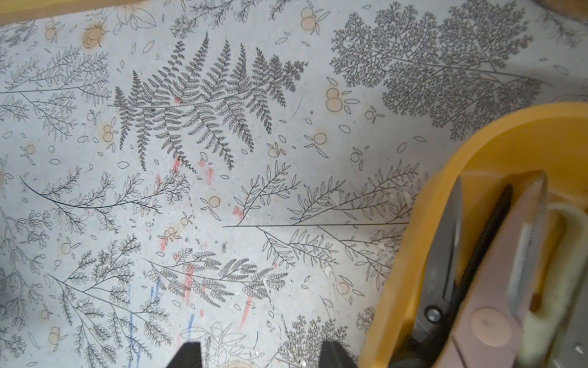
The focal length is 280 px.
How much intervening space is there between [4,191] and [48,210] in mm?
50

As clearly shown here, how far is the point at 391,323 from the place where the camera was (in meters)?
0.121

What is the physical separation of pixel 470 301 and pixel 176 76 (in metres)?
0.235

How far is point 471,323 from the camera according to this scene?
149 mm

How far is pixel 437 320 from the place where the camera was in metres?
0.167

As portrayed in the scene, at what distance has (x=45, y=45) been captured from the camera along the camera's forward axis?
0.740 feet

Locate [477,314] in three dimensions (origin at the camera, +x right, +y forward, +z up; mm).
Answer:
(91, 149, -61)

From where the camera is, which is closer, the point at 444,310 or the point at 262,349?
the point at 444,310

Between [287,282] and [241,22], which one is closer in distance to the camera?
[287,282]

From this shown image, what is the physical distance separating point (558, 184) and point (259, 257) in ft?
0.591

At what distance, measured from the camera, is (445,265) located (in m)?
0.172

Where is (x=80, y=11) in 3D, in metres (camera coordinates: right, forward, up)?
(-0.186, 0.225, 0.139)

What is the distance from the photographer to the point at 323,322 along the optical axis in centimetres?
18.6

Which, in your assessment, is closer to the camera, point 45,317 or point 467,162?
point 467,162

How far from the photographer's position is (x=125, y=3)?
0.728ft

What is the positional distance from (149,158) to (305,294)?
0.499 ft

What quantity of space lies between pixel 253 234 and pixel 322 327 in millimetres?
75

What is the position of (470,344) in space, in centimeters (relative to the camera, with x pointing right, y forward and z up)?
(8.6, 14.6, -7.4)

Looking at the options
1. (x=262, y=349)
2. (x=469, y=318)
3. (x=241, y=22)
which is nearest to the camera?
(x=469, y=318)

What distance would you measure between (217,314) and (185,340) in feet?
0.101

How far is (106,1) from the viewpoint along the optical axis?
219 millimetres

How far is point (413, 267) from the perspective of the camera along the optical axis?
123 millimetres

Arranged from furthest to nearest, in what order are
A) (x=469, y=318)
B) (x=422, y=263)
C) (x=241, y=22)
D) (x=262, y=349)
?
1. (x=241, y=22)
2. (x=262, y=349)
3. (x=469, y=318)
4. (x=422, y=263)
